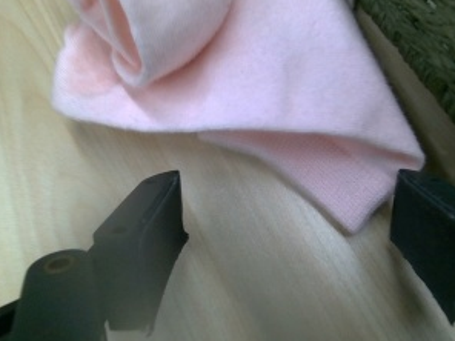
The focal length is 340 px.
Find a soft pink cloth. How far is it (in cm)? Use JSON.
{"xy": [239, 65], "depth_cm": 10.9}
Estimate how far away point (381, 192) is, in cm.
10.9
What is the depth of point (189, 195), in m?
0.116
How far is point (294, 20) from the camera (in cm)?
10.9
